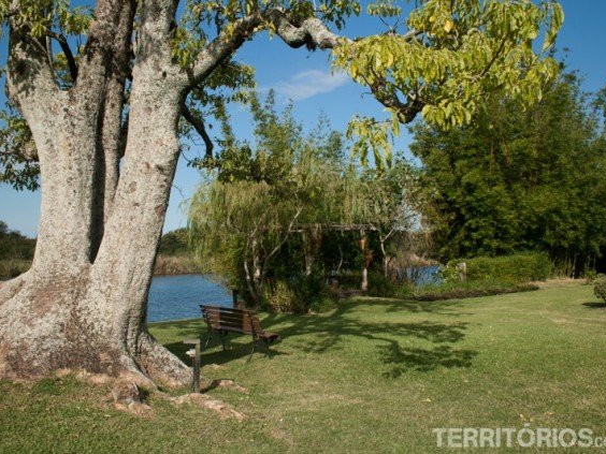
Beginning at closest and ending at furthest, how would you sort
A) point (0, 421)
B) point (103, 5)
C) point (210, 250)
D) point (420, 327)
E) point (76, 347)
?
point (0, 421), point (76, 347), point (103, 5), point (420, 327), point (210, 250)

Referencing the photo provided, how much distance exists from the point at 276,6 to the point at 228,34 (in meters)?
0.82

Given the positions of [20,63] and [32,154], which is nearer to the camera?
[20,63]

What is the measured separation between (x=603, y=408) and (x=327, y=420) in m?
3.06

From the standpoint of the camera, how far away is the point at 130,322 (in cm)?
673

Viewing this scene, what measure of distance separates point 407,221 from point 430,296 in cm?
409

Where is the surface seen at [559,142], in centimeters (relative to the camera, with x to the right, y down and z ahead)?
(1230, -407, 2682)

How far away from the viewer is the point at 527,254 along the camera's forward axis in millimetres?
25190

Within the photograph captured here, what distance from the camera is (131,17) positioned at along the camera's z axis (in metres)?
7.85

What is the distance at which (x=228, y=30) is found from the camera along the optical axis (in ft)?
22.7

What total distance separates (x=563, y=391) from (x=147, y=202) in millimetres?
5582

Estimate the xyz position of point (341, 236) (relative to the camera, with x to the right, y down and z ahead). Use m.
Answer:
(1.51, 0.38, 22.09)

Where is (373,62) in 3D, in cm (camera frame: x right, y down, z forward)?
(65, -152, 517)

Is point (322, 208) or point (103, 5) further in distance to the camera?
point (322, 208)

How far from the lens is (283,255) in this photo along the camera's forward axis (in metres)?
20.0

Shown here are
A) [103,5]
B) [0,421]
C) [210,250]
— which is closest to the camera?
[0,421]

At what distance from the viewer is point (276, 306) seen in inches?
674

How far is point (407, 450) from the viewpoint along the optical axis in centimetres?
513

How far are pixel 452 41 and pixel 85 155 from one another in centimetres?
463

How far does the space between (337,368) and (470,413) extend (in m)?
2.74

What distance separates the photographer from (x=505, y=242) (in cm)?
2647

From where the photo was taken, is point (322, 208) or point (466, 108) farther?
point (322, 208)

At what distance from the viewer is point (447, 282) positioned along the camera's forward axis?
76.5 ft
